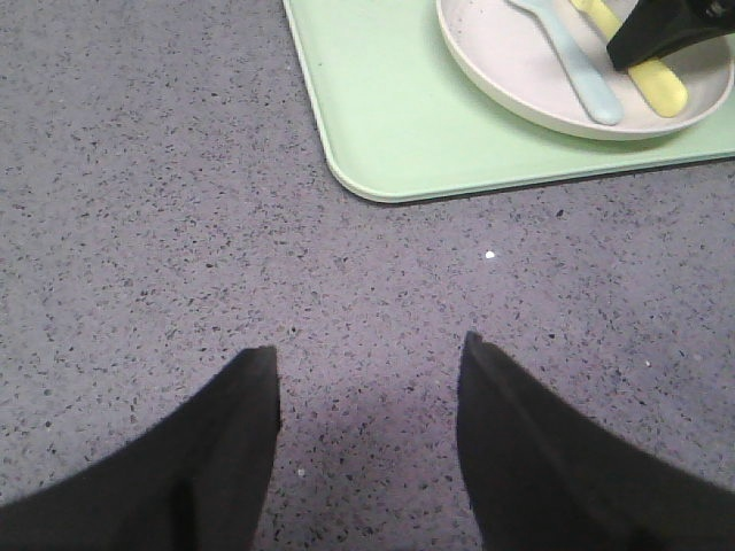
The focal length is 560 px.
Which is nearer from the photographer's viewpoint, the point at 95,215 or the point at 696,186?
the point at 95,215

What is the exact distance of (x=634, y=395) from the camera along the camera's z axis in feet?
0.874

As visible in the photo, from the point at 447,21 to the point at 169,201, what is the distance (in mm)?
213

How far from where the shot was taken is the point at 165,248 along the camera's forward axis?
0.914 ft

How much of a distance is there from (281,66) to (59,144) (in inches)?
5.37

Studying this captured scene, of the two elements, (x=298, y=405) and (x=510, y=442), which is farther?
(x=298, y=405)

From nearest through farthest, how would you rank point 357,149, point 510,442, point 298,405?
point 510,442
point 298,405
point 357,149

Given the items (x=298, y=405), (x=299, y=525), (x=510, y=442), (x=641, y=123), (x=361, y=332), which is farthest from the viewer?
(x=641, y=123)

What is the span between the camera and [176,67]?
0.345 meters

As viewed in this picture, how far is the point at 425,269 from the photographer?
290mm

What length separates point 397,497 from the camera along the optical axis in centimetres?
23.1

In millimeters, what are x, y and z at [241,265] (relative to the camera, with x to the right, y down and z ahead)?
(-63, 8, 278)

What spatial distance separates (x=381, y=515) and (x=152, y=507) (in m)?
0.182

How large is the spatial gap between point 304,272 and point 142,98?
0.487ft

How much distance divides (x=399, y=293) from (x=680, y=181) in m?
0.194

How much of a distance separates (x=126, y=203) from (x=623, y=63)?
0.310 m

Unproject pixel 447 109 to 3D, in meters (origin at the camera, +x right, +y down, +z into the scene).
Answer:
(0.049, -0.087, 0.351)

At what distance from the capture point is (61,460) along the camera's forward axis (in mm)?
223

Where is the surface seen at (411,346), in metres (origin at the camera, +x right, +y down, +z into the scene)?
(0.020, 0.046, 0.266)

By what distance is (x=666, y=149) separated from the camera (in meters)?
0.351

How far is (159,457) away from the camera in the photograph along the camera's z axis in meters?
0.075

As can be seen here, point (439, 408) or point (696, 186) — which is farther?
point (696, 186)

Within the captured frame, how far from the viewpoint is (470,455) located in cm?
10.6
